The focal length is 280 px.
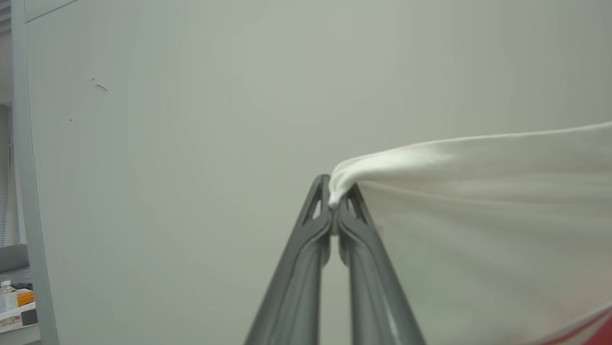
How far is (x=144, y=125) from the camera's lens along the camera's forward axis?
1.135 feet

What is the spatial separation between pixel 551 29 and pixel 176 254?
17.26 inches

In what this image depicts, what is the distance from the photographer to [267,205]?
29.8 centimetres

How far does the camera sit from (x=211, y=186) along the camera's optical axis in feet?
1.04

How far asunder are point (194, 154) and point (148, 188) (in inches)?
3.03

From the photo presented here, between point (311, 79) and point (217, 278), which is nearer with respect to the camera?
point (311, 79)

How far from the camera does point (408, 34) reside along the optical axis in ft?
0.82

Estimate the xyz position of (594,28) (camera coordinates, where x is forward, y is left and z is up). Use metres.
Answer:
(0.233, -0.279, 0.139)

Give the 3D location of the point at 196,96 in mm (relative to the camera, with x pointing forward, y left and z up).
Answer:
(323, 125, 87)

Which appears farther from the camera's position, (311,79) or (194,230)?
(194,230)

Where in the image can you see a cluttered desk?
(0, 322)

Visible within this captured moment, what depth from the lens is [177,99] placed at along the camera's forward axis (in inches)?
13.03

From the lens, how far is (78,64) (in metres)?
0.39

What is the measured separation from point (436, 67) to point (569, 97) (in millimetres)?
112

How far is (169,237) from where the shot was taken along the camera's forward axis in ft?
1.10

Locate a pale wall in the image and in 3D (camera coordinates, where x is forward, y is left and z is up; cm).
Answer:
[216,111], at (31.5, 10.0, 6.9)

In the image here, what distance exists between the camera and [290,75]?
288mm

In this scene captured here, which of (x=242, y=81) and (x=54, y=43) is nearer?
(x=242, y=81)

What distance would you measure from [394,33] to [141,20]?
1.014 feet
